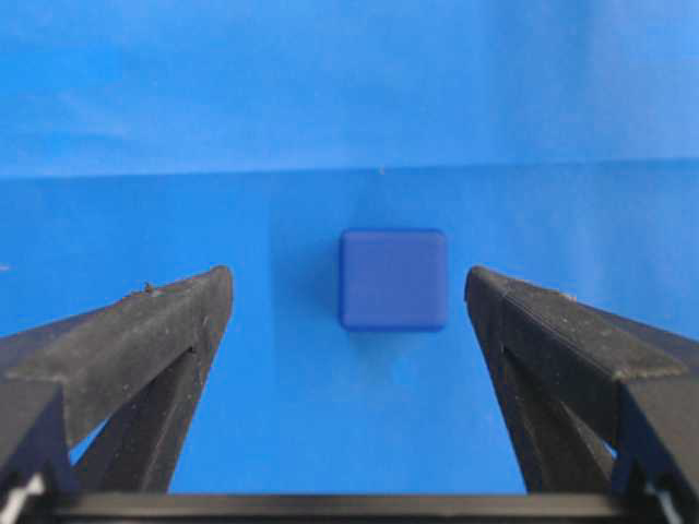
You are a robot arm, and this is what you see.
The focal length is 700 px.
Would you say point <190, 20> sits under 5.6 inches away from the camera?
No.
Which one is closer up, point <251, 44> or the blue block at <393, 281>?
The blue block at <393, 281>.
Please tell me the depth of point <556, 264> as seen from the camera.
About 11.8 inches.
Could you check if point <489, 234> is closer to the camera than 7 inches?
No.
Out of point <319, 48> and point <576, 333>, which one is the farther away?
Point <319, 48>.
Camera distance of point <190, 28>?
About 12.0 inches.
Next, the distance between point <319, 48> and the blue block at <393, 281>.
About 4.5 inches.
